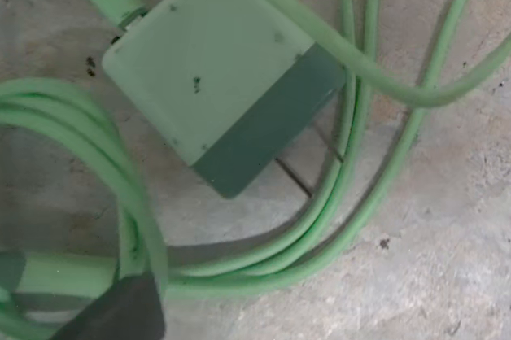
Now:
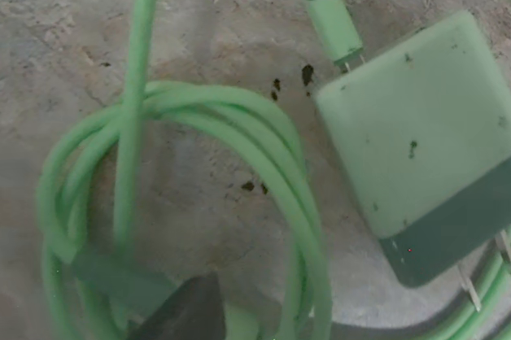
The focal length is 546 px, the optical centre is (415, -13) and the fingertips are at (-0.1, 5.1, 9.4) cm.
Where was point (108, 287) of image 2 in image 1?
out of view
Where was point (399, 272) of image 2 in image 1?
[219, 189]
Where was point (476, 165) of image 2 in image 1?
[261, 81]
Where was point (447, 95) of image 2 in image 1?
[219, 29]
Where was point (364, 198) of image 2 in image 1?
[166, 137]
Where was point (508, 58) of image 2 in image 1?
out of view
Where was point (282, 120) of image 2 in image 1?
[78, 94]
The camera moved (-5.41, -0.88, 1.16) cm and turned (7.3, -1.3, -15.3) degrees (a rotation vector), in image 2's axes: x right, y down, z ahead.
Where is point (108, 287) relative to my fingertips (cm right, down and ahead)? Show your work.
Match in image 1: out of view, so can't triangulate
Depth ≈ 11.0 cm
Right of the camera ≈ -6.2 cm
Down from the camera ≈ 5.6 cm
Offset = (right, down, depth) − fingertips = (-6.2, 5.6, 11.0) − (-0.1, 5.1, 9.4) = (-6.1, 0.5, 1.6) cm
If I closed now, would that point be between the fingertips? no
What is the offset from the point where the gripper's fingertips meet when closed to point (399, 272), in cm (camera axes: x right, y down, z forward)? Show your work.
Match in image 1: (219, 189)
Lens distortion: small
Corrected for the turn = (219, 189) rotated by (-7.3, 1.3, 15.3) degrees = (166, 208)
Disparity in x = 166 − 399 = -233 px
Pixels from centre = 166 − 415 = -249 px
Depth = (focal length × move right − pixels from centre × move ahead) / disparity = (546 × (-5.41) − (-249) × 1.16) / (-233) = (-2953.86 − (-288.84)) / (-233) = -2665.02 / (-233) = 11.4 cm
Right of the camera ≈ -0.3 cm
Down from the camera ≈ 5.5 cm
Offset = (right, down, depth) − fingertips = (-0.3, 5.5, 11.4) − (-0.1, 5.1, 9.4) = (-0.2, 0.4, 2.0) cm
If I closed now, would that point be between the fingertips? no
